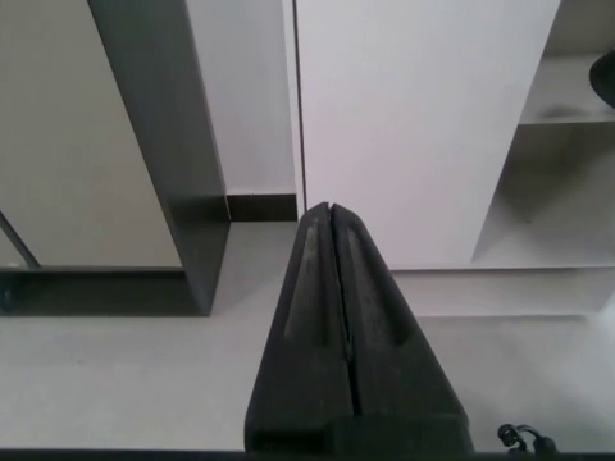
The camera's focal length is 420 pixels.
**Question:** depth from camera for point <63, 356>
Measure in inches. Digits only.
**Answer:** 26.5

**Question:** Let me know the depth of point <500, 44>. Measure in inches. Digits only.
**Answer:** 16.0

**Question:** Give the depth of point <577, 177> relative to the camera. Measure in inches. Digits only.
**Answer:** 28.2

